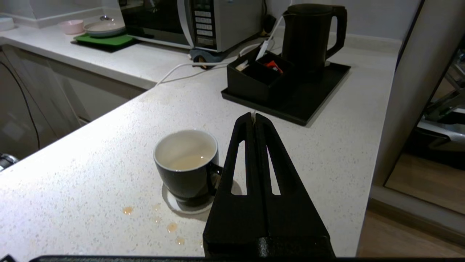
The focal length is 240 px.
A box must be placed so both the cup and the black kettle are to its right in the image. Which one should it sit just beside, the black kettle or the cup?
Options: the cup | the black kettle
the cup
From the camera's view, to catch the black kettle before it topples sideways into the cup, put the support on its right or left side?
Options: left | right
left
If the photo were flipped upside down, which of the black kettle or the cup would end up nearer the bottom edge?
Options: the black kettle | the cup
the black kettle
If the camera faces along -z, as in OpenGL, which would have the larger z coordinate, the black kettle or the cup?
Options: the black kettle | the cup
the cup
At a constant speed, which of the cup or the black kettle would the camera reach later if heading straight for it?
Options: the cup | the black kettle
the black kettle
